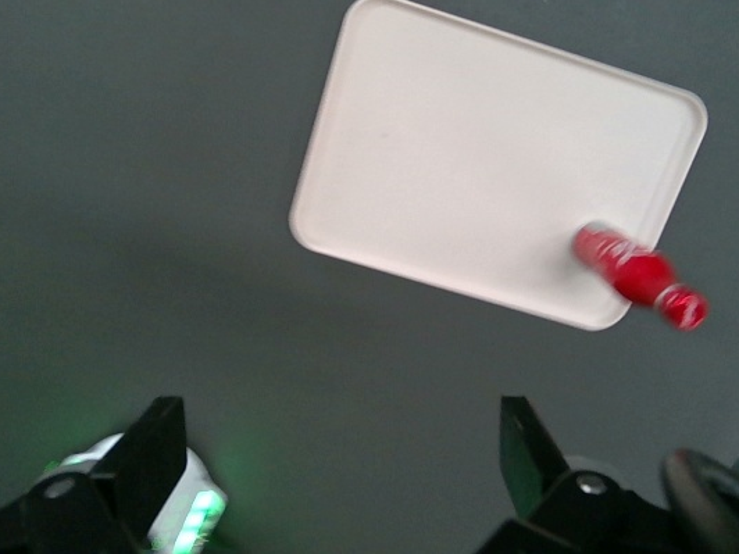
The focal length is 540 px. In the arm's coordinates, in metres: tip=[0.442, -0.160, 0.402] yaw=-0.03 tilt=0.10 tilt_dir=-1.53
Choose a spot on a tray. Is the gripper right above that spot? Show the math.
Tray: at (477, 150)
Spot straight below the gripper: (359, 183)
Offset right in the image: about 0.120 m
Offset up in the image: about 0.032 m
Image right, in the arm's axes = (cos(yaw), sin(yaw)) = (cos(-0.03), sin(-0.03)) = (1.000, -0.030)
Image up, in the arm's axes = (-sin(yaw), cos(yaw)) = (0.030, 1.000)
Move = offset right * image right + offset up * image up = 0.120 * (1.000, -0.030) + 0.032 * (0.030, 1.000) = (0.121, 0.028) m
New position = tip + move = (0.442, -0.160) + (0.121, 0.028) = (0.563, -0.132) m
Distance to move = sqrt(0.121^2 + 0.028^2) = 0.124 m
Lined up (within 0.02 m)? 0.124 >= 0.02, so no
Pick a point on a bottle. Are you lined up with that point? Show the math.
Bottle: at (638, 279)
Spot straight below the gripper: (359, 183)
Offset right in the image: about 0.221 m
Offset up in the image: about -0.056 m
Image right, in the arm's axes = (cos(yaw), sin(yaw)) = (cos(-0.03), sin(-0.03)) = (1.000, -0.030)
Image up, in the arm's axes = (-sin(yaw), cos(yaw)) = (0.030, 1.000)
Move = offset right * image right + offset up * image up = 0.221 * (1.000, -0.030) + (-0.056) * (0.030, 1.000) = (0.219, -0.063) m
New position = tip + move = (0.442, -0.160) + (0.219, -0.063) = (0.661, -0.223) m
Distance to move = sqrt(0.219^2 + (-0.063)^2) = 0.228 m
Lined up (within 0.02 m)? 0.228 >= 0.02, so no
